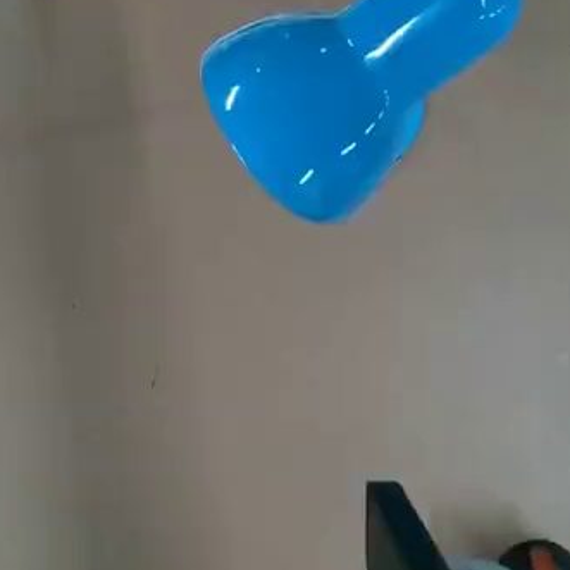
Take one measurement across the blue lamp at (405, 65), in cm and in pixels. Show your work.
Physical size: about 13.2 cm
Endpoints: (234, 151), (520, 8)
Size in the image = sqrt((520 - 234)^2 + (151 - 8)^2) = 320 px
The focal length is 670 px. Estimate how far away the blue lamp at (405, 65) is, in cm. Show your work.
Distance from the camera = focal length * physical size / size in the image = 670 * 13.2 / 320 = 27.6 cm
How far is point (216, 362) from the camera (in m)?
0.601
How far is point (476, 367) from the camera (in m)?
0.595
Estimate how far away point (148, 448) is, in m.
0.598
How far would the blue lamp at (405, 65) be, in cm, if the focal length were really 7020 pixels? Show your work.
Distance from the camera = focal length * physical size / size in the image = 7020 * 13.2 / 320 = 289.6 cm
